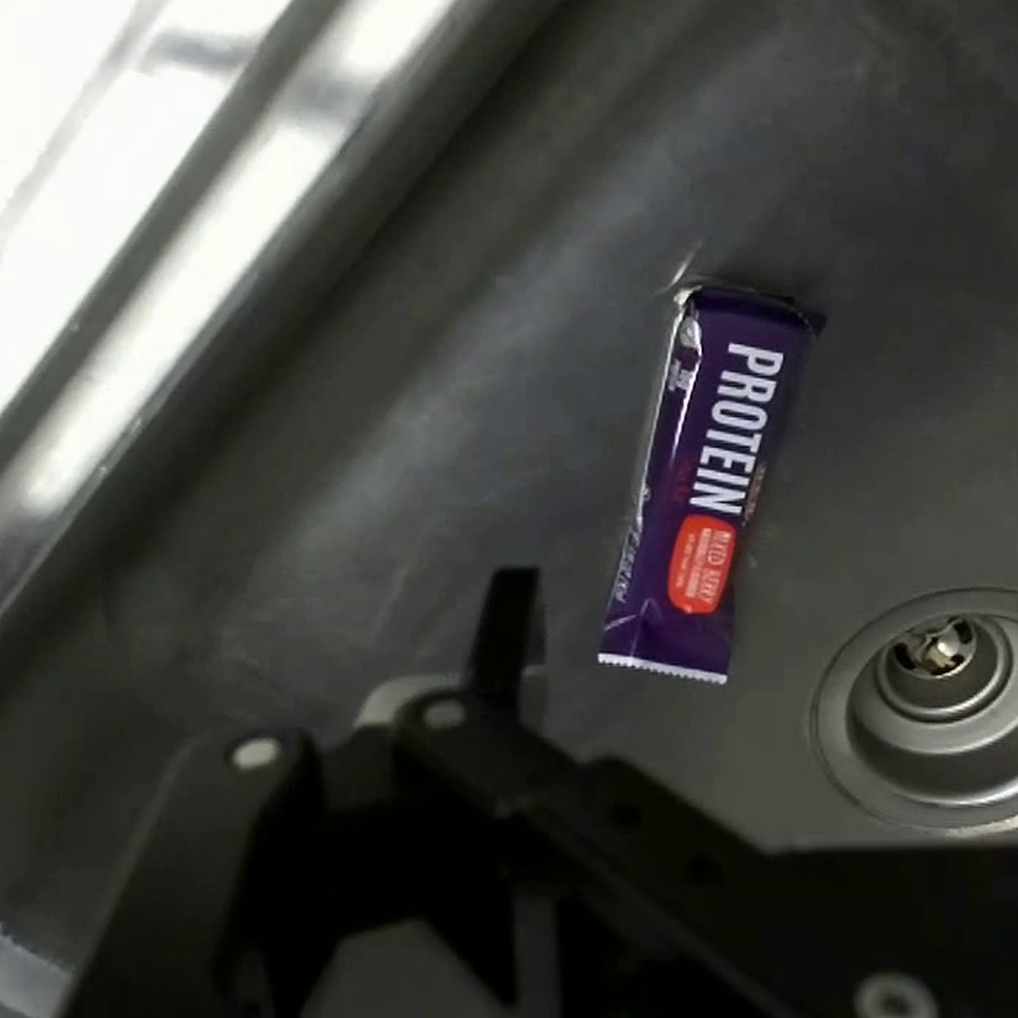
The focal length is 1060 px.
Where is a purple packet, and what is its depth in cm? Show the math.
Position in the image: (745, 334)
Edges: (642, 470), (759, 496)
Apparent size = √((759 - 642)² + (496 - 470)²) = 120 px
Real size ≈ 3.9 cm
Depth = focal length × real size / apparent size = 1060 × 3.9 / 120 = 34.5 cm
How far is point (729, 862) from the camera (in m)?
0.084
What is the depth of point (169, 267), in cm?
20.7
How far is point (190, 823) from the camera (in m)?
0.097
